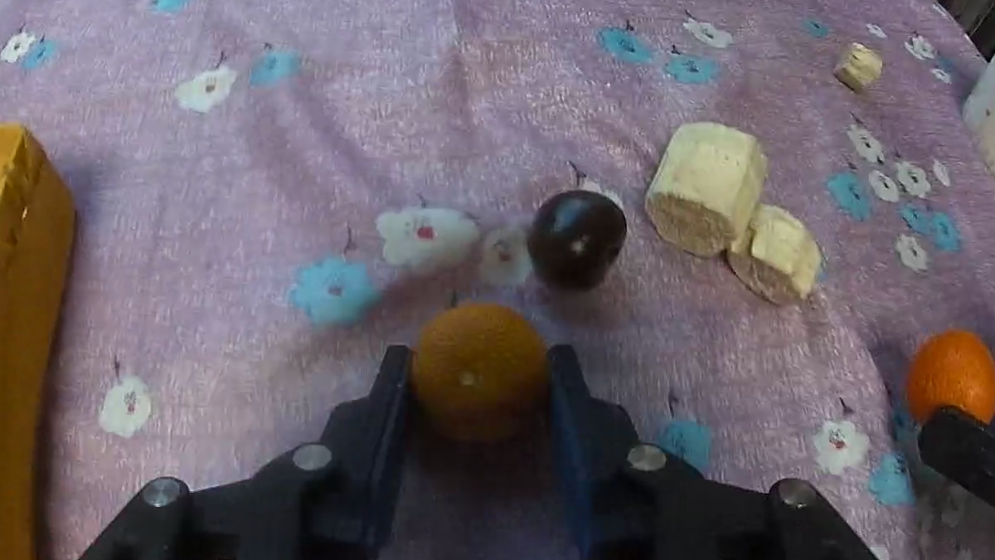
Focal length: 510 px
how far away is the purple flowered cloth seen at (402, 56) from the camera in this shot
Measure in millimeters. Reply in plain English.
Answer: Looking through the camera, the purple flowered cloth seen at (402, 56) is about 182 millimeters away.
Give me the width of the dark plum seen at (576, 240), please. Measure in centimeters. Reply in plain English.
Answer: The width of the dark plum seen at (576, 240) is 2.5 centimeters.
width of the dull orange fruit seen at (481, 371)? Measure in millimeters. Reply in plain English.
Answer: From the image, the width of the dull orange fruit seen at (481, 371) is estimated at 29 millimeters.
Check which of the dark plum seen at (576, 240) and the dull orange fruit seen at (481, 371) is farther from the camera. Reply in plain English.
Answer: When the dark plum seen at (576, 240) and the dull orange fruit seen at (481, 371) are compared by camera distance, the farther is the dark plum.
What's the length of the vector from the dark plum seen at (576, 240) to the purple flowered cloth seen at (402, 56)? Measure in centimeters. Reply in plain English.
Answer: The distance separating the dark plum seen at (576, 240) and the purple flowered cloth seen at (402, 56) is roughly 10.1 centimeters.
